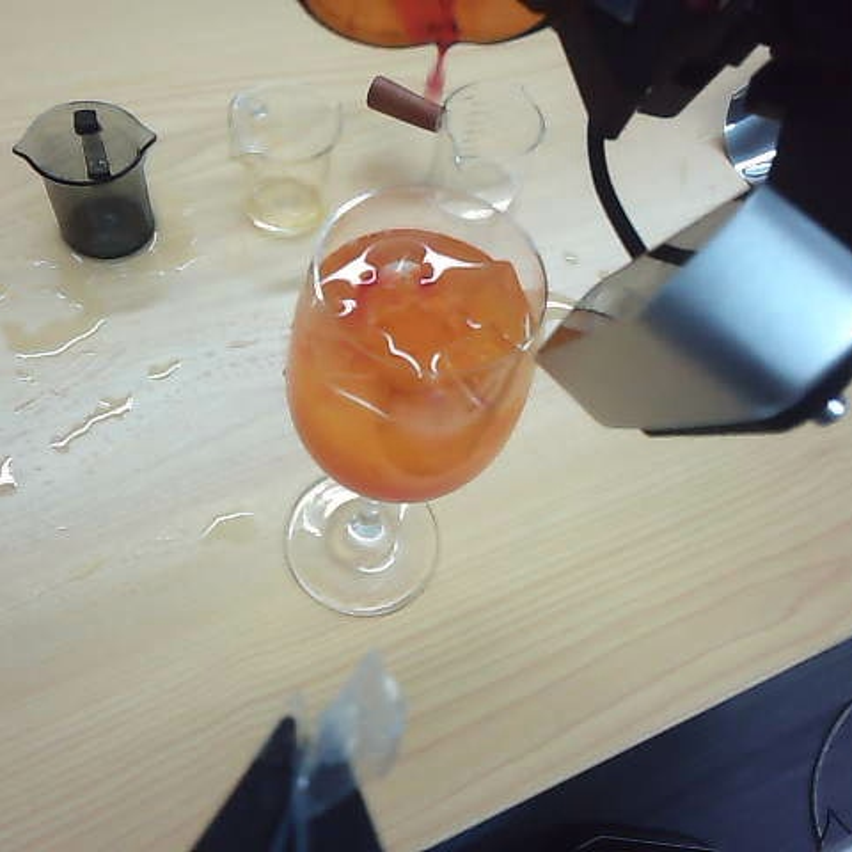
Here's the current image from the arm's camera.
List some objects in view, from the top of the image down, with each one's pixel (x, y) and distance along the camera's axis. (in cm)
dark transparent measuring cup: [89, 157]; 42.5 cm
wine glass: [418, 316]; 22.9 cm

